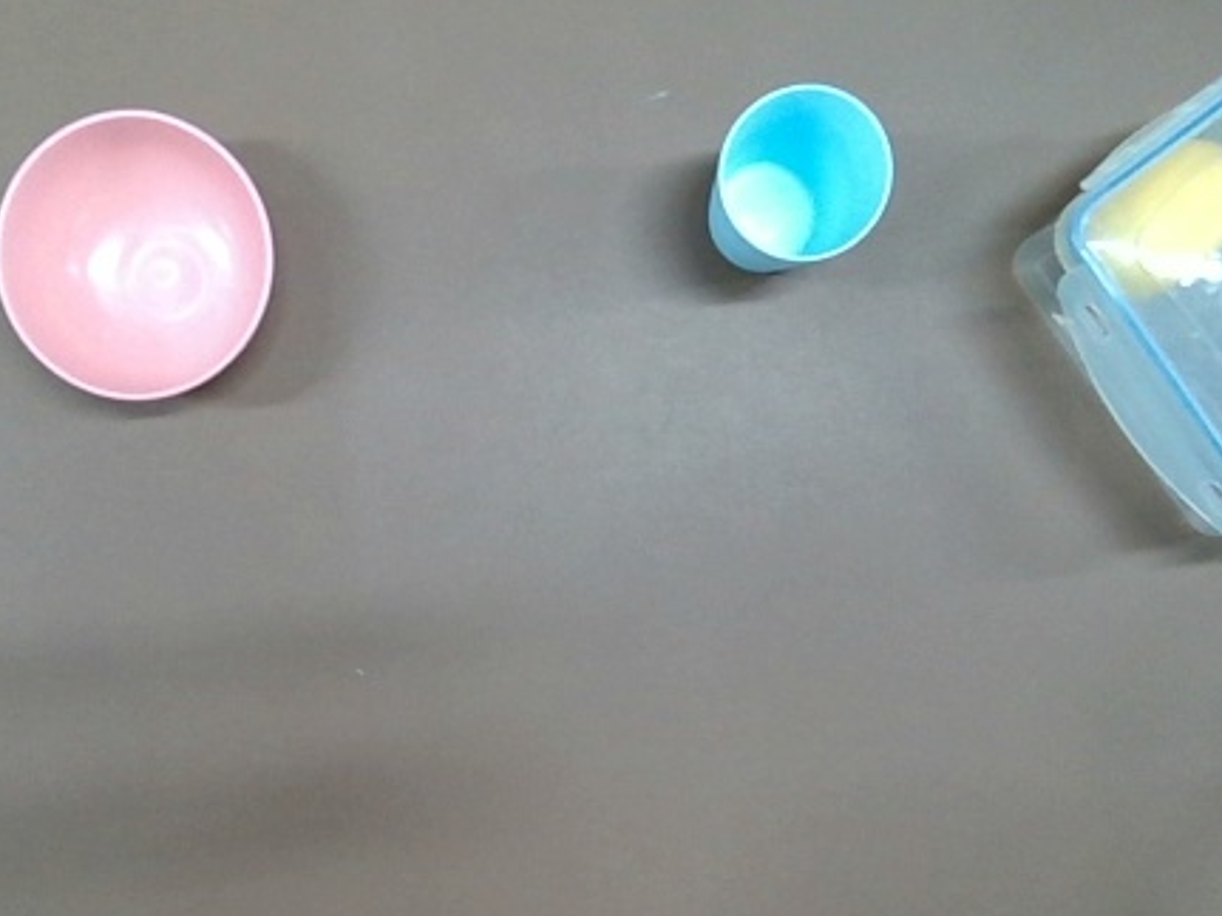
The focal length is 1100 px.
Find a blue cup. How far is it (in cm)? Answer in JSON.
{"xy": [803, 177], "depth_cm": 54.7}
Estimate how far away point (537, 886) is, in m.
0.600
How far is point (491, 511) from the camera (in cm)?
57.9
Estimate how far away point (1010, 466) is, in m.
0.569
